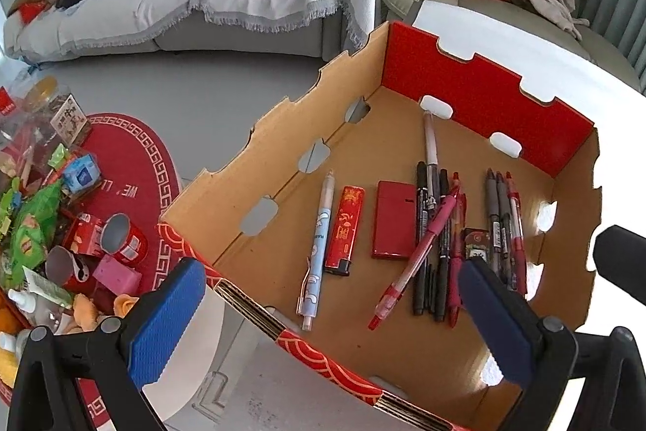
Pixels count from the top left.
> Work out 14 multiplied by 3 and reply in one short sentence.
14 multiplied by 3 is 42.
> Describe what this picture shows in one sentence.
A robot gripper is held over an open cardboard box containing pens and a few small red items, with a cluttered red mat on a table to the left.
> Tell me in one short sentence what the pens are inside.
The pens are inside an open cardboard box.
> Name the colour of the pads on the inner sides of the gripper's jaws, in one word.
Blue
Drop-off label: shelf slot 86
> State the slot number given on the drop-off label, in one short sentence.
The drop-off label gives slot number 86.
